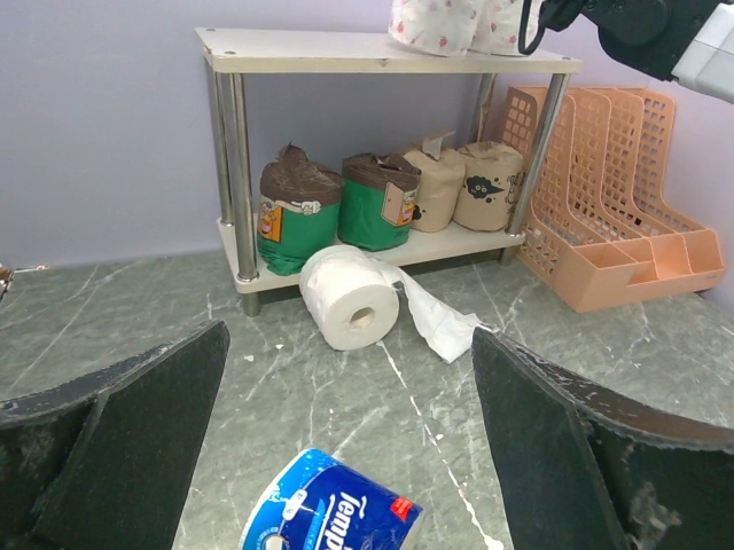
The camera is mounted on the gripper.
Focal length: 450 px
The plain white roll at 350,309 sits 57 centimeters from the camera.
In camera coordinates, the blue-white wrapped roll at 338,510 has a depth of 34 centimeters.
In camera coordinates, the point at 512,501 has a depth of 11 centimeters.
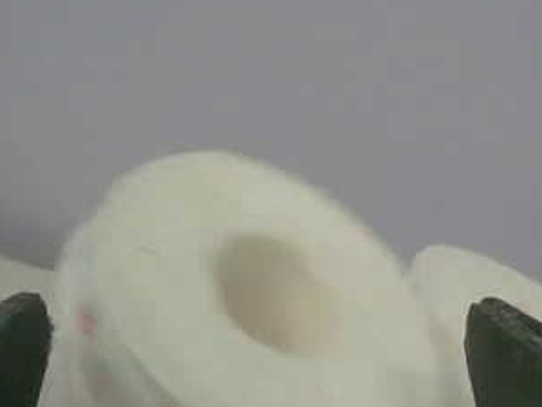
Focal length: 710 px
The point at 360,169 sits 37 centimeters from the camera.
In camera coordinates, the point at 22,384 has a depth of 13 centimeters.
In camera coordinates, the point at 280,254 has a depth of 21 centimeters.
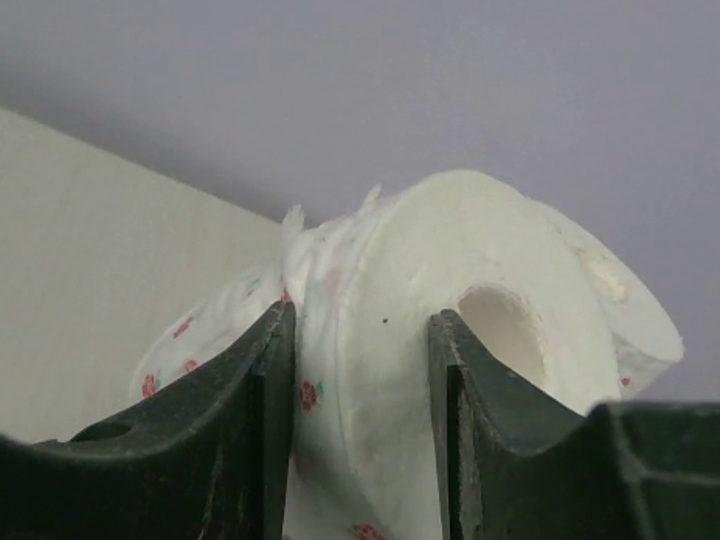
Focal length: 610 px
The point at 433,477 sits 14 centimeters from the camera.
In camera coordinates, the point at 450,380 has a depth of 10 centimeters.
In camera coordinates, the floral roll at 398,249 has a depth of 14 centimeters.
